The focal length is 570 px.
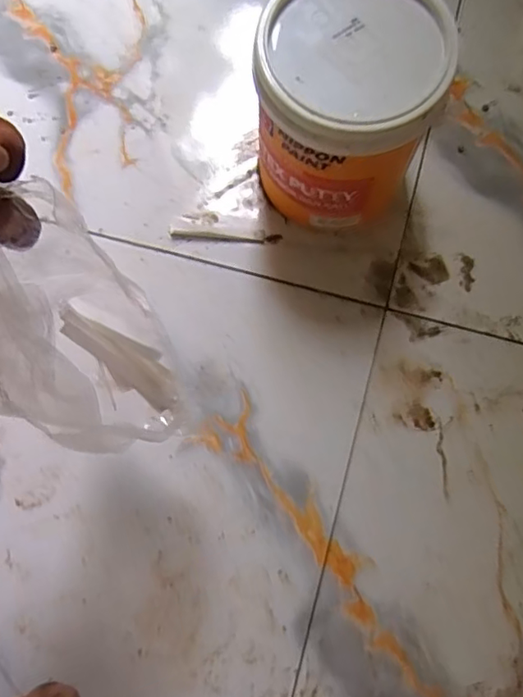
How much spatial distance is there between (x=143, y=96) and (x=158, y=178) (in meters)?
0.10

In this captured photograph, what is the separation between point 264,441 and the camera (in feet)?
1.72

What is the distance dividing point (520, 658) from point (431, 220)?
411 mm

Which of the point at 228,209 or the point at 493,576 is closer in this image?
the point at 493,576

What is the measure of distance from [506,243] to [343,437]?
257mm

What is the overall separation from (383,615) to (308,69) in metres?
0.45

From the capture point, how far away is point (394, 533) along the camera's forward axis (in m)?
0.50

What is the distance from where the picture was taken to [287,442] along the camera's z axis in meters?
0.52

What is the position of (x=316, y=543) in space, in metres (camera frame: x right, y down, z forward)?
(0.049, 0.176, 0.503)

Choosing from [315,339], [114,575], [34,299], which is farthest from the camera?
[315,339]

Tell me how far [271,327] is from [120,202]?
0.665 feet

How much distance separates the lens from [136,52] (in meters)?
0.63

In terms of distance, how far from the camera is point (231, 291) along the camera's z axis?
55.9cm

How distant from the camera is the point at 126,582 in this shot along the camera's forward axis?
49.0 cm

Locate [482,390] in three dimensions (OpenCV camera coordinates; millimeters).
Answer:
(208, 42, 537)

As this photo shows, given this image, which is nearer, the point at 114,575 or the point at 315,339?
the point at 114,575

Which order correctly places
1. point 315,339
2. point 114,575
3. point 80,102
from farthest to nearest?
1. point 80,102
2. point 315,339
3. point 114,575

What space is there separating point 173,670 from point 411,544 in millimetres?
234

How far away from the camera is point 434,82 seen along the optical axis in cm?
42.7

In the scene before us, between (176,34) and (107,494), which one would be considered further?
(176,34)

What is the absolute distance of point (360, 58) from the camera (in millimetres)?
440

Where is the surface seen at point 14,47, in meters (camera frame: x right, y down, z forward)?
(-0.266, -0.322, 0.629)

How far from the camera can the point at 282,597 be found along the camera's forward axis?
0.49 meters
